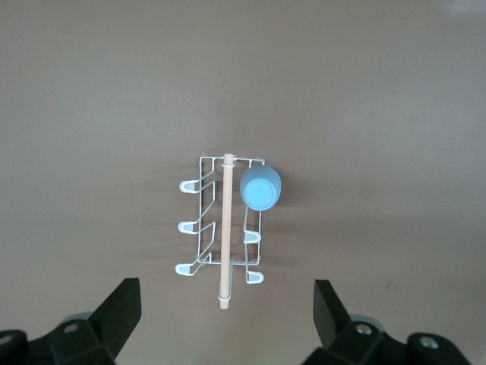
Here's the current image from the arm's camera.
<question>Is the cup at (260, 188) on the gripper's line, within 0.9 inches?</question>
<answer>no</answer>
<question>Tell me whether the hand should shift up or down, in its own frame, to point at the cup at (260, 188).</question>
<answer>Move up.</answer>
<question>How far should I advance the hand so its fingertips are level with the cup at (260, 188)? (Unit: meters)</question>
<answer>0.305 meters or so.</answer>
